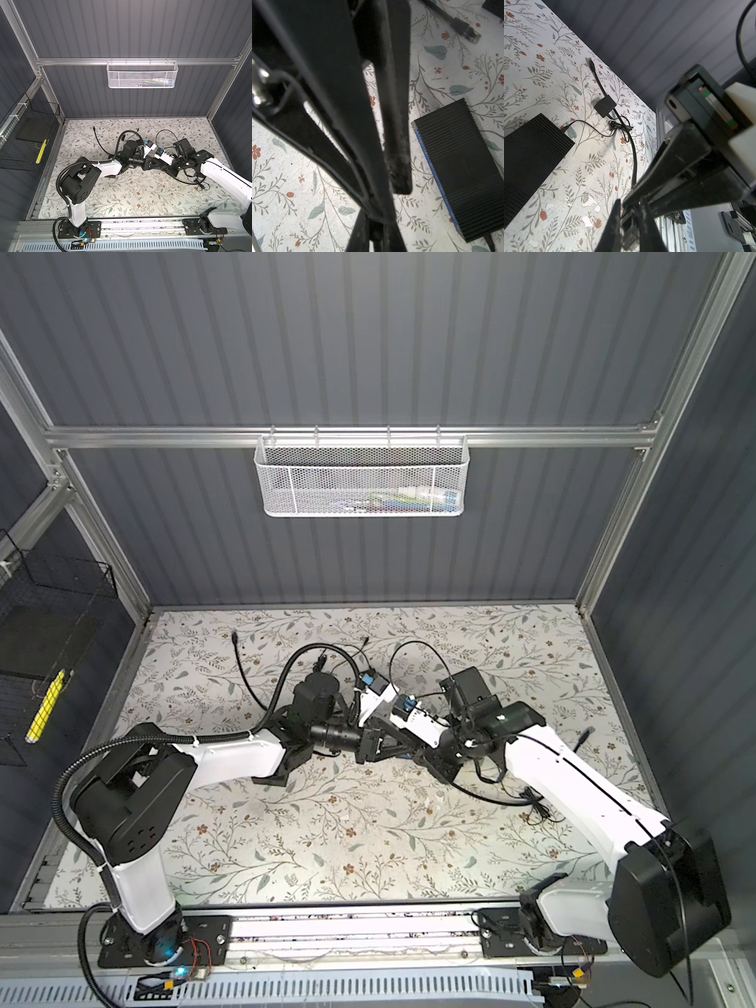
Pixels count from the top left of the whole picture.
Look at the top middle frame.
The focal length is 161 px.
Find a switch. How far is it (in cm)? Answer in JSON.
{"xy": [466, 168], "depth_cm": 18.4}
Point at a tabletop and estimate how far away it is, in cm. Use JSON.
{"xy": [279, 178], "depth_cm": 23.1}
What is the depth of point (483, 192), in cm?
18.0
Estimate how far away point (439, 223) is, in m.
0.205
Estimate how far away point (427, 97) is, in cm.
22.3
